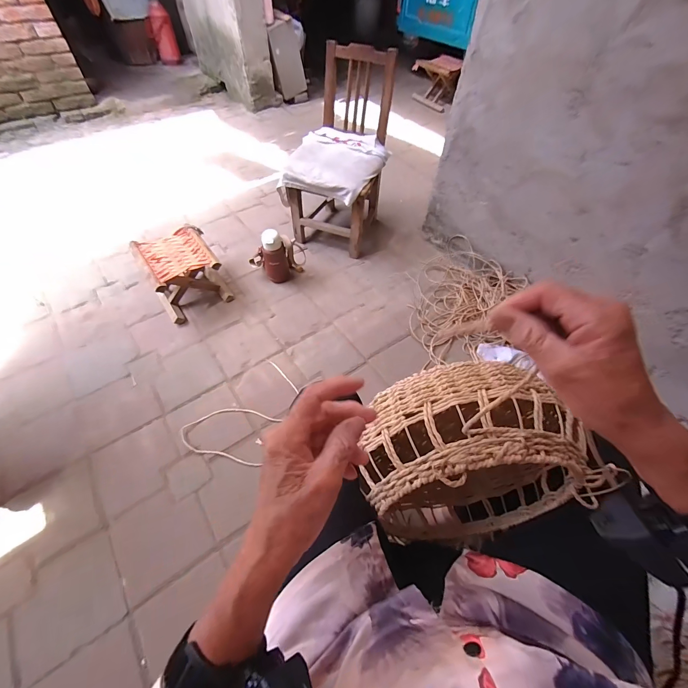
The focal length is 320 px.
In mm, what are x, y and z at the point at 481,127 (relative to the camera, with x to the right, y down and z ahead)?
(448, -707, 1055)

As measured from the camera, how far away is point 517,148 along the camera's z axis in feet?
3.322

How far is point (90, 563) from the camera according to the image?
2.494ft

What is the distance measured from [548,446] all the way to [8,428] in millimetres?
1342

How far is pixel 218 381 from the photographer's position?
1080mm

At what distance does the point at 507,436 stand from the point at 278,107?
277.1cm

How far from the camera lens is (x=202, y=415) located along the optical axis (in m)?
1.001

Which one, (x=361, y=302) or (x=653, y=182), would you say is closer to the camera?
(x=653, y=182)

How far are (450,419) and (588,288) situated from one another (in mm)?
994

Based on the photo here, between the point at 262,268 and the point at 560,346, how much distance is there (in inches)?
47.35

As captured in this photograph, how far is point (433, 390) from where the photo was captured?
0.372m

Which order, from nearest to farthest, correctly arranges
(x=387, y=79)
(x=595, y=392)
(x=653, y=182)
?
(x=595, y=392) → (x=653, y=182) → (x=387, y=79)

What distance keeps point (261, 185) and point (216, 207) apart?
12.91 inches

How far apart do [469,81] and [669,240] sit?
2.413ft

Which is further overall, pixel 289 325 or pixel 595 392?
pixel 289 325

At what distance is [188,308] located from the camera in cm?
119.5

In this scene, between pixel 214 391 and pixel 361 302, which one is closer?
pixel 214 391

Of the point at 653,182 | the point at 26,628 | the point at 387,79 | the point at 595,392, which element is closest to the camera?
the point at 595,392

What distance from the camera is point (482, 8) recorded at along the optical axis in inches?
35.09

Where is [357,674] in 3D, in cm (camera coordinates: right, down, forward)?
(1.1, 27.7, 27.1)

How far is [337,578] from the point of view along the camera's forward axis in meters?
0.335

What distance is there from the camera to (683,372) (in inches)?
38.89

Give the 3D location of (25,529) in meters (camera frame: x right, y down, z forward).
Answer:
(-0.770, 0.449, 0.783)
